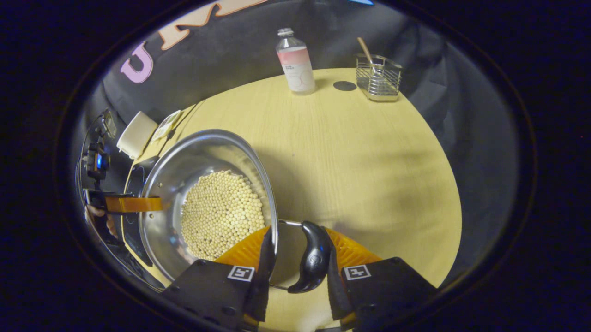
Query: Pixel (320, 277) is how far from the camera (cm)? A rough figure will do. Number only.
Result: 8
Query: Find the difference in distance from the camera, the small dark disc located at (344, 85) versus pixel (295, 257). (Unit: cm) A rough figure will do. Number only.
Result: 14
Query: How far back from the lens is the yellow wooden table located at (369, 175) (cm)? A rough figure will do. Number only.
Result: 19
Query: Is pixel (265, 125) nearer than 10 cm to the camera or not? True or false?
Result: false
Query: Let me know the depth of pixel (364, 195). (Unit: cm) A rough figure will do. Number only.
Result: 18
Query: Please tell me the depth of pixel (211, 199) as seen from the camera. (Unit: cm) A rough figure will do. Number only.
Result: 21
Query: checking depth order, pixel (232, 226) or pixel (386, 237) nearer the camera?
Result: pixel (386, 237)
